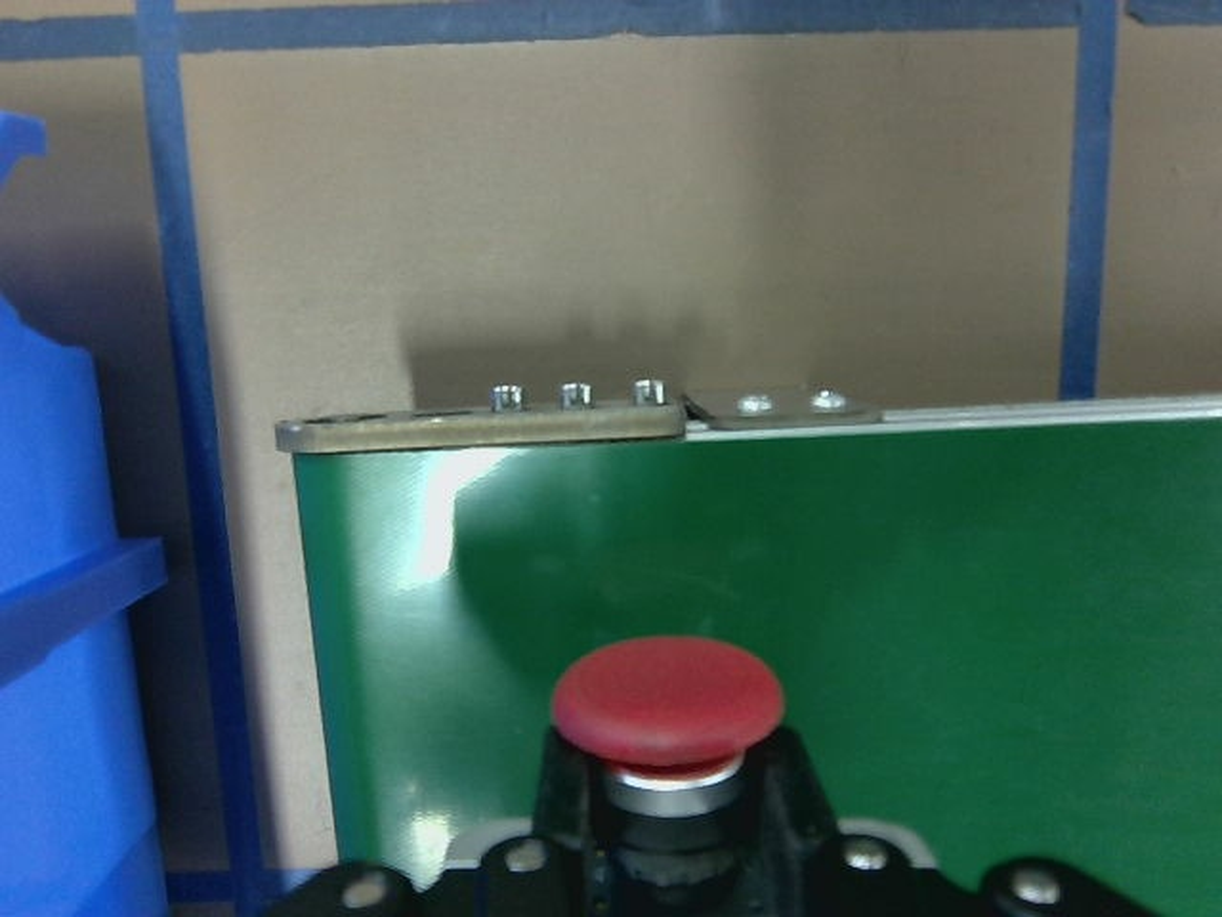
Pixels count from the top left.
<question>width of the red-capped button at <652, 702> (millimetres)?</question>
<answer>36 mm</answer>
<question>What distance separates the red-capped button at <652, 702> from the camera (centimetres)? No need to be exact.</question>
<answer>14 cm</answer>
